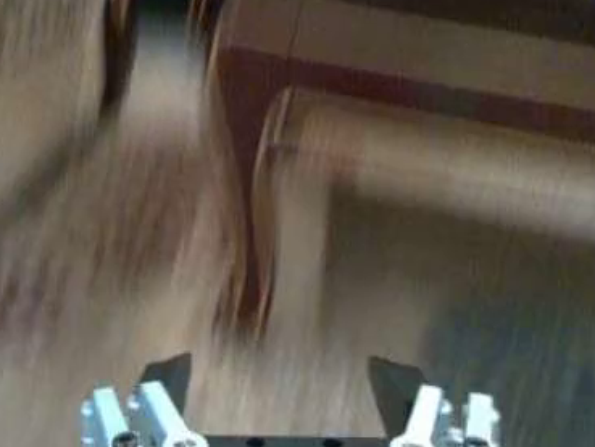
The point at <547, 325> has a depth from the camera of 97.7 centimeters.
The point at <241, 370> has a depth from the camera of 79.3 centimeters.
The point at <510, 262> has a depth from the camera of 110.9 centimeters.
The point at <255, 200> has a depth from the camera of 75.1 centimeters.
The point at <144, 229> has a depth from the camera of 100.9 centimeters.
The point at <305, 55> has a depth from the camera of 67.3 centimeters.
